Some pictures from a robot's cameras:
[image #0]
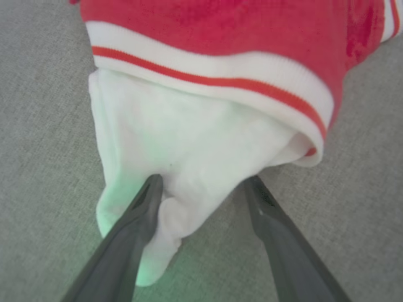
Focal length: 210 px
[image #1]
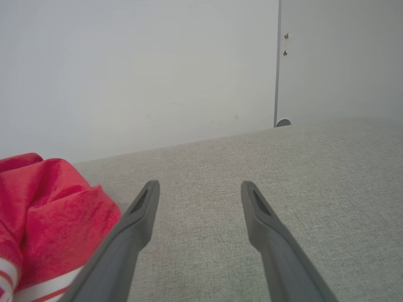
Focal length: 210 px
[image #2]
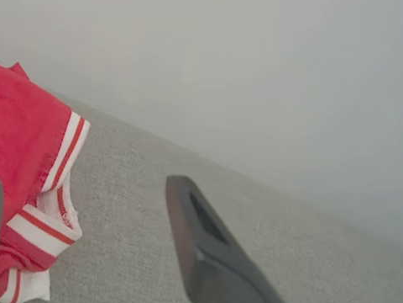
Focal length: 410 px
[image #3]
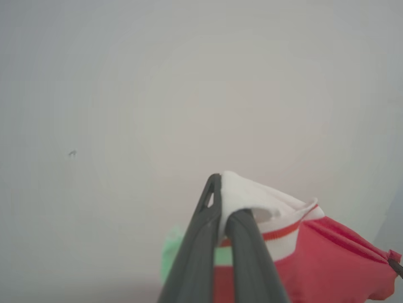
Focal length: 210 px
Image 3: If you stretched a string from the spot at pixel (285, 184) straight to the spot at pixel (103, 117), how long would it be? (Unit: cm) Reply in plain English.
approx 28.6cm
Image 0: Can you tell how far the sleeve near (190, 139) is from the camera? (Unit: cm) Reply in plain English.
It's 9.0cm away.
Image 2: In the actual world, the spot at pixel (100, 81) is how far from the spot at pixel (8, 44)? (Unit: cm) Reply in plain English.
Roughly 14.3cm in a straight line.
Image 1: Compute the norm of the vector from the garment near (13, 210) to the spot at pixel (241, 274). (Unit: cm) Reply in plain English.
Looks like 18.2cm.
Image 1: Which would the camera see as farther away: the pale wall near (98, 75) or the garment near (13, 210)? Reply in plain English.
Looks like the pale wall.
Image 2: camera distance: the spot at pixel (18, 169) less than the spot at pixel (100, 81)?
Yes.
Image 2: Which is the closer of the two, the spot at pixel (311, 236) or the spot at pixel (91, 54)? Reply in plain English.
It looks like the spot at pixel (311, 236) is nearer.
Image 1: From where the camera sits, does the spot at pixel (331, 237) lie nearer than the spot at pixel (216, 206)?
Yes.
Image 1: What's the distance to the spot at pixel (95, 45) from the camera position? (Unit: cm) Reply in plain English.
The depth is 42.0cm.
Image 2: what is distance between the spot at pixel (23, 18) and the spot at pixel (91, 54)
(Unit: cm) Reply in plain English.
Roughly 10.7cm.
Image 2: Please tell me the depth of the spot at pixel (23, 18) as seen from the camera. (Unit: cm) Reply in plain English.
About 50.4cm.
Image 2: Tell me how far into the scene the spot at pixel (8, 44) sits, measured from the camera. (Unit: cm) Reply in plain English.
Its depth is about 52.1cm.
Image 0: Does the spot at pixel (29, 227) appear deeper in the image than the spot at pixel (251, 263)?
Yes.
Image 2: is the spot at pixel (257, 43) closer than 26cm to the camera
No.
